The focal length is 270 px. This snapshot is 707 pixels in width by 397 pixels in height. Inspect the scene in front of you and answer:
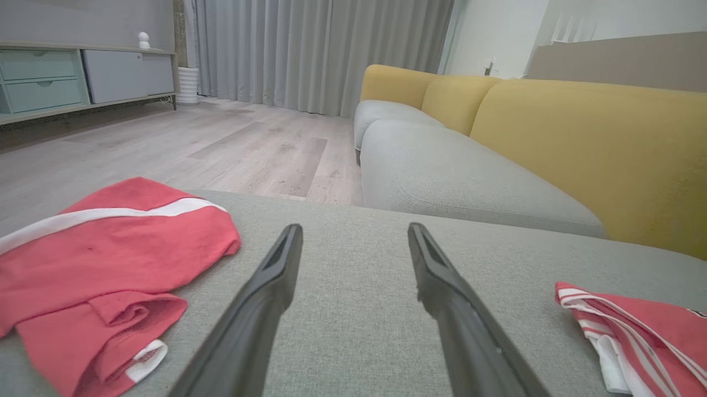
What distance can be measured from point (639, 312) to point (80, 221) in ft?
1.728

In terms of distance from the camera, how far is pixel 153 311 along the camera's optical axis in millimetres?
201

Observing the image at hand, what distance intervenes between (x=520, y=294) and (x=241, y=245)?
0.301 meters

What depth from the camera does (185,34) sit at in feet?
8.599

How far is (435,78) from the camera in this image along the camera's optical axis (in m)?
2.508

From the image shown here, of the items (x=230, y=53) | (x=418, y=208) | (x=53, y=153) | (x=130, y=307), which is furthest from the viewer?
(x=230, y=53)

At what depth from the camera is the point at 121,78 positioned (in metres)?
1.784

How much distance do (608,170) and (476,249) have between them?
2.218 feet

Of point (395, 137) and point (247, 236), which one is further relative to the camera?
point (395, 137)

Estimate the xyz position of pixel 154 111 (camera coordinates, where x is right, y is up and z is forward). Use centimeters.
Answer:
(-174.6, 88.0, 234.4)

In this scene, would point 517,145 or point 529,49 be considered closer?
point 517,145

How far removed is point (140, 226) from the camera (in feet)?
0.851

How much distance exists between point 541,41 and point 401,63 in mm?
2002

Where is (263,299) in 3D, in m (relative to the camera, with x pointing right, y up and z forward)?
(-0.024, -0.024, 0.073)

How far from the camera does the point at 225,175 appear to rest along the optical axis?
1.370 m

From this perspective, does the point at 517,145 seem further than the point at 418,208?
Yes

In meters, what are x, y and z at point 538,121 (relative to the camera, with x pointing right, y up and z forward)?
(0.724, 0.348, 1.024)

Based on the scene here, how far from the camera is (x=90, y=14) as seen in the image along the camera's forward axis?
179.5 cm

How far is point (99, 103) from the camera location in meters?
1.645

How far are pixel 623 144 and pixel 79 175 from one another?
77.27 inches

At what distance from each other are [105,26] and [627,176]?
316.2 cm

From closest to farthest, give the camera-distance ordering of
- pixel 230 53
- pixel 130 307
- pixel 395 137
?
pixel 130 307
pixel 395 137
pixel 230 53

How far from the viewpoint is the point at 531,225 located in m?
0.618
